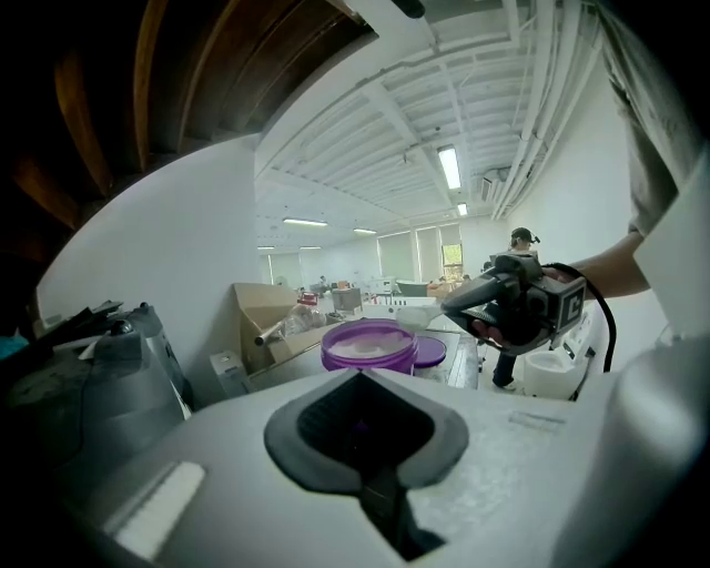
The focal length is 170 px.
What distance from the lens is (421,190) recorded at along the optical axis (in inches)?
116.10

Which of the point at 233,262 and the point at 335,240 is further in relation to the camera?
the point at 335,240

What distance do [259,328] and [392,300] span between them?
3.040 m

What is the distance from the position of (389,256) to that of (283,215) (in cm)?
309.2

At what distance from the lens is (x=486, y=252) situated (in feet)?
12.388

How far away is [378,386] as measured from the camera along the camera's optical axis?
0.287ft

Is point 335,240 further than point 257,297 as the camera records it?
Yes

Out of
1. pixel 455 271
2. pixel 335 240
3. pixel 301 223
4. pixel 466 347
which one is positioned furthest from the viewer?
pixel 335 240

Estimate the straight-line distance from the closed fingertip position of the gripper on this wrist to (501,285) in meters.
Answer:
0.196

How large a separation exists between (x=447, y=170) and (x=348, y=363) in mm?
2407

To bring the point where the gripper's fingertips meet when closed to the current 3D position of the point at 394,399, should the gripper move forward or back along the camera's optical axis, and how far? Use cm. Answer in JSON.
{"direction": "back", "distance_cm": 3.7}

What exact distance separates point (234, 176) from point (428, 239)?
15.174 ft

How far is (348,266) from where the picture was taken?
5054 mm

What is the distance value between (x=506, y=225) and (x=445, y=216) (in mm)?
1721

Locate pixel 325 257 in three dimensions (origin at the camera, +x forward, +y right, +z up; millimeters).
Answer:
(5126, -946, 861)

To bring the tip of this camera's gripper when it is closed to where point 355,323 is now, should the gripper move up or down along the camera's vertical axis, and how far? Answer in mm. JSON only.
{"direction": "down", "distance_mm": 27}

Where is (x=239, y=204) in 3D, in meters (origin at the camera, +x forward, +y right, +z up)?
(1.140, -0.965, 0.669)

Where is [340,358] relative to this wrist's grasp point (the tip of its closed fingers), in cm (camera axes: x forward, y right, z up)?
(10.8, -3.0, -4.8)

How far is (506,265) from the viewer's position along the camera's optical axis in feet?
0.638

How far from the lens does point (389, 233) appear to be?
477.0 cm

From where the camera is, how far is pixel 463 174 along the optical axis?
2.195m

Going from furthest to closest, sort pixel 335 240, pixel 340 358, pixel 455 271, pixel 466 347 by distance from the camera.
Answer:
pixel 335 240 → pixel 455 271 → pixel 466 347 → pixel 340 358

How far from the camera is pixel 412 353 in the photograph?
22.6 centimetres

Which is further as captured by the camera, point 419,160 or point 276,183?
point 276,183

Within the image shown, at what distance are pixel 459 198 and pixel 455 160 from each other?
2.208 m

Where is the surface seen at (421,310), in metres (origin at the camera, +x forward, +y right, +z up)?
(0.198, 0.080, -0.031)

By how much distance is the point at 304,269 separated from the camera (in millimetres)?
5206
